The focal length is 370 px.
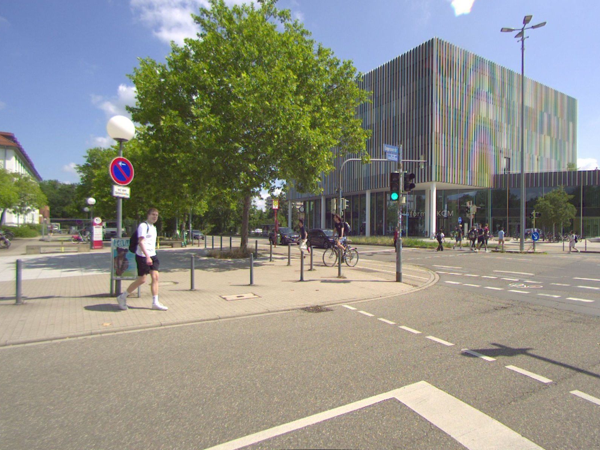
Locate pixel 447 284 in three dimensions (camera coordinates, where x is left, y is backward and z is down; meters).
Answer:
(-4.12, -10.03, 1.58)

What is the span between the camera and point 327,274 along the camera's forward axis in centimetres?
1123

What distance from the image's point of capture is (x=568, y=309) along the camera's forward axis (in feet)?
22.1

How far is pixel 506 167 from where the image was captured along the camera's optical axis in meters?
62.0

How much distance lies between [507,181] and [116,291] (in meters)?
63.7

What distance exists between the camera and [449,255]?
1896 centimetres

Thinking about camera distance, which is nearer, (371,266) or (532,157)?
(371,266)

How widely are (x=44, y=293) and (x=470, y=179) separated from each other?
58.5m

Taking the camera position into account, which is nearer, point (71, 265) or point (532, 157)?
point (71, 265)

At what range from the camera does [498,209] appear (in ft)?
193

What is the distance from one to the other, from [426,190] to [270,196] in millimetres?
43449

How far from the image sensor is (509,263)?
15.1 metres

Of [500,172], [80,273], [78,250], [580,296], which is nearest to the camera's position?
[580,296]

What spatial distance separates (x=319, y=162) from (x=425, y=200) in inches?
2067

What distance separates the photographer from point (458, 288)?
361 inches

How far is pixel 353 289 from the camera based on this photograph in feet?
30.7

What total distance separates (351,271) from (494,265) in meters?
6.85

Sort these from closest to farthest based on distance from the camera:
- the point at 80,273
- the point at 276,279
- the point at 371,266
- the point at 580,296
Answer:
1. the point at 580,296
2. the point at 276,279
3. the point at 80,273
4. the point at 371,266

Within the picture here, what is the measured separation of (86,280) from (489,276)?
38.7 feet

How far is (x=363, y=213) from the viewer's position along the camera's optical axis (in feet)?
213

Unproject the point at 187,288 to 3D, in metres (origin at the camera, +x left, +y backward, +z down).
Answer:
(2.65, -8.92, 1.45)

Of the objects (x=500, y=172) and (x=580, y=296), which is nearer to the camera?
(x=580, y=296)

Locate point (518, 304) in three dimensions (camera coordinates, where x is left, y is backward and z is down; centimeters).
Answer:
(-442, -721, 155)
